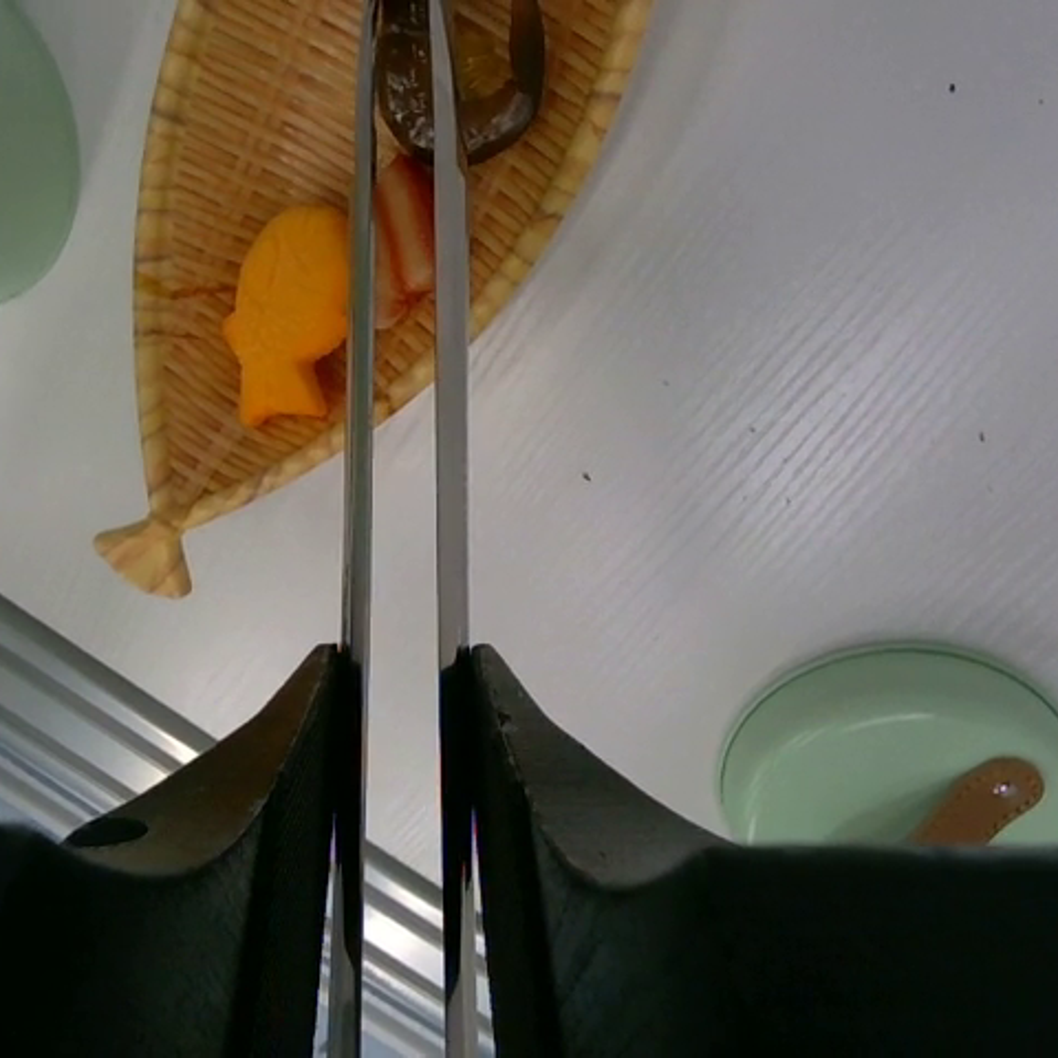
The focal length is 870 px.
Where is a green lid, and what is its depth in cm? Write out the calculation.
Location: (854, 748)
Opposite edges: (910, 646), (910, 832)
Apparent size = 832 - 646 = 186 px
Physical size ≈ 5.6 cm
Distance from the camera = focal length * physical size / apparent size = 870 * 5.6 / 186 = 26.2 cm
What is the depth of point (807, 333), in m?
0.234
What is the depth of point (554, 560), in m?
0.280
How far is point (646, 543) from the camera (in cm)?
27.0
